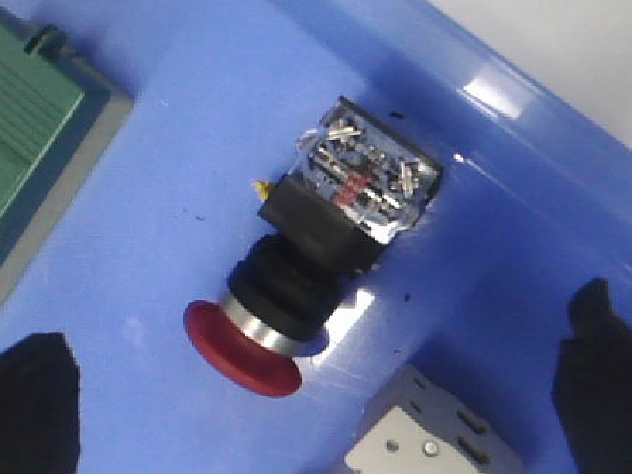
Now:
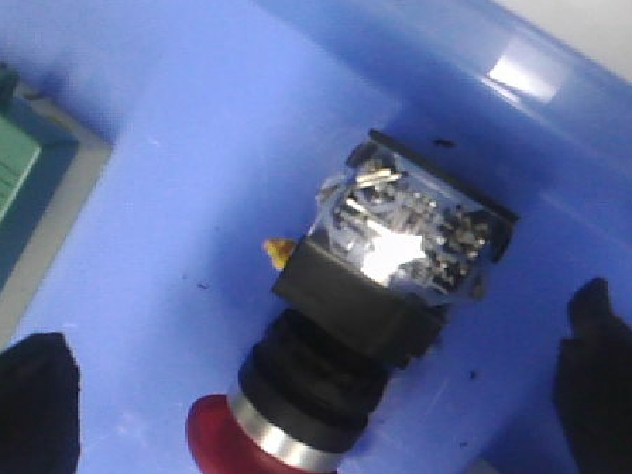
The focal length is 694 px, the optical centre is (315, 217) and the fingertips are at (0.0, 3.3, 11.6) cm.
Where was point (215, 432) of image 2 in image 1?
[207, 322]
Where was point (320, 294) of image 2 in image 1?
[294, 218]
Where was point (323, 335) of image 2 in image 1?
[295, 250]
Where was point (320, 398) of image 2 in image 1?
[290, 297]
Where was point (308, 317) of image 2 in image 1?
[284, 236]
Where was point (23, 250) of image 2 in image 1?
[59, 176]
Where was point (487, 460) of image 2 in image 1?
[412, 363]
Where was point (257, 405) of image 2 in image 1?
[241, 300]
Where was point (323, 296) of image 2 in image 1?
[296, 221]
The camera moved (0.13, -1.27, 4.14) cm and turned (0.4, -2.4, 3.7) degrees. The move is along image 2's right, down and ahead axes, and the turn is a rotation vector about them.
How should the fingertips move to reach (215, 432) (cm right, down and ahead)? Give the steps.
Match in image 1: (207, 322)
Lens distortion: small
Corrected for the turn = (207, 322) rotated by (-0.4, 2.4, -3.7) degrees = (244, 332)
Shift in y = 332 - 432 = -100 px
Pixels from centre = 332 - 217 = 115 px
Depth = (focal length · move down - pixels from centre · move ahead) / shift = (694 · (-1.27) - 115 · 4.14) / (-100) = (-881.38 - 476.1) / (-100) = -1357.48 / (-100) = 13.6 cm
Right of the camera = (x - centre x) · depth / focal length = (215 - 315) · 13.6 / 694 = -2.0 cm
Down from the camera = (y - centre y) · depth / focal length = (432 - 217) · 13.6 / 694 = 4.2 cm
Offset = (right, down, depth) - fingertips = (-2.0, 4.2, 13.6) - (0.0, 3.3, 11.6) = (-2.0, 0.9, 2.0) cm
If I closed now, would that point be between the fingertips? no
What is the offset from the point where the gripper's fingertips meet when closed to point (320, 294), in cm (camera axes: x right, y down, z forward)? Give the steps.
Match in image 1: (294, 218)
Lens distortion: small
Corrected for the turn = (294, 218) rotated by (-0.4, 2.4, -3.7) degrees = (323, 223)
Shift in y = 223 - 294 = -71 px
Pixels from centre = 223 - 217 = 6 px
Depth = (focal length · move down - pixels from centre · move ahead) / shift = (694 · (-1.27) - 6 · 4.14) / (-71) = (-881.38 - 24.84) / (-71) = -906.22 / (-71) = 12.8 cm
Right of the camera = (x - centre x) · depth / focal length = (320 - 315) · 12.8 / 694 = 0.1 cm
Down from the camera = (y - centre y) · depth / focal length = (294 - 217) · 12.8 / 694 = 1.4 cm
Offset = (right, down, depth) - fingertips = (0.1, 1.4, 12.8) - (0.0, 3.3, 11.6) = (0.1, -1.9, 1.2) cm
If I closed now, would that point be between the fingertips? no
